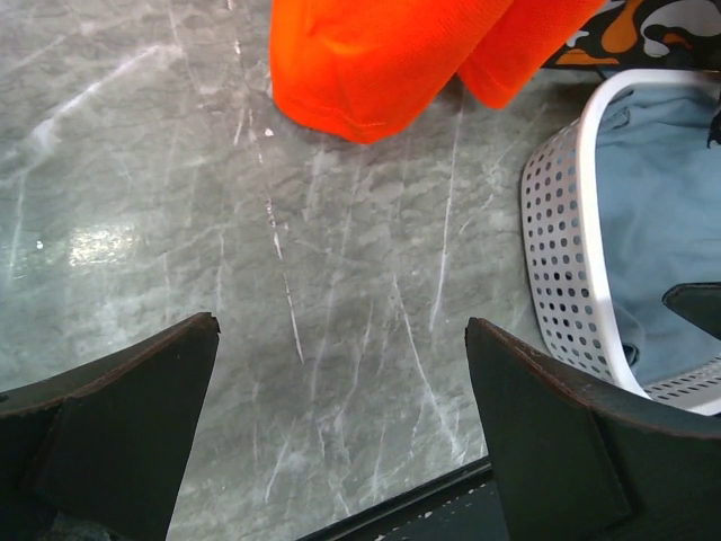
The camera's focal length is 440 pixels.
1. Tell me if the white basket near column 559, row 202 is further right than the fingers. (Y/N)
Y
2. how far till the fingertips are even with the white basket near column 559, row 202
That'd be 5.8 inches.
